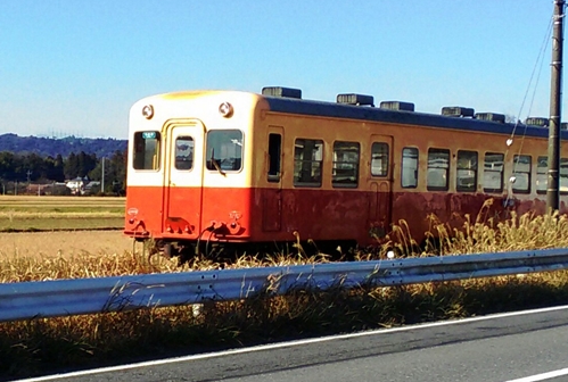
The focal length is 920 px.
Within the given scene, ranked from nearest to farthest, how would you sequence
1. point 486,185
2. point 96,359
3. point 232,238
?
1. point 96,359
2. point 232,238
3. point 486,185

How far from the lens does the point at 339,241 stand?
1596 centimetres

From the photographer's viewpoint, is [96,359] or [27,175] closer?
[96,359]

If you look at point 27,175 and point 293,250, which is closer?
point 293,250

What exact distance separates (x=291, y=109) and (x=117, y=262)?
481 cm

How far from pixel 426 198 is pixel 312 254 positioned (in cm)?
295

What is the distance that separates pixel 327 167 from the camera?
15.4m

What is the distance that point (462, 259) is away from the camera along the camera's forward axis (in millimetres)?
12463

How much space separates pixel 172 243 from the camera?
51.0 ft

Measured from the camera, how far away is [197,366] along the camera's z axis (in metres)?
8.19

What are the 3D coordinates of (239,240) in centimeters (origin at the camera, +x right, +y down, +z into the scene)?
(-69, 77, 1437)

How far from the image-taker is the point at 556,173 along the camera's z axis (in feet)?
57.4

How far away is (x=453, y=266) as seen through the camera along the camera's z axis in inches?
488

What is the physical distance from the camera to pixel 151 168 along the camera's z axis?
15.8m

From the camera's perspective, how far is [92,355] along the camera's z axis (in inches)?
327

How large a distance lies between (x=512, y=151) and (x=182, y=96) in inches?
302

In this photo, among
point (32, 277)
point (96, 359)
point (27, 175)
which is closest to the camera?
point (96, 359)

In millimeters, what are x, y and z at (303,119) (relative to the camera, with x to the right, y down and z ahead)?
(316, -1161, 14991)

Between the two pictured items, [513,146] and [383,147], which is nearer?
[383,147]

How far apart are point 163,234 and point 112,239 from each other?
1021 cm

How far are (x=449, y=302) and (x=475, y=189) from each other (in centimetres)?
689

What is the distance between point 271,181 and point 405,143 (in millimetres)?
3436

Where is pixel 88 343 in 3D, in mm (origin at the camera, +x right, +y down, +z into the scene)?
(-1743, 1362, 8343)
